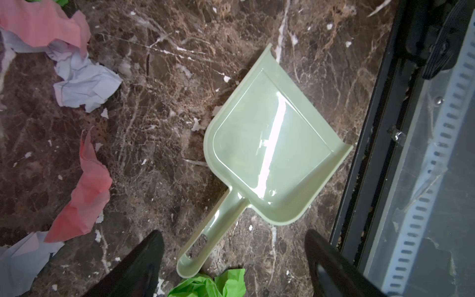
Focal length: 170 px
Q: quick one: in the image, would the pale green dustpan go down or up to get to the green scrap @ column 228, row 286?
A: down
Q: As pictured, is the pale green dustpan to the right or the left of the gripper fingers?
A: right
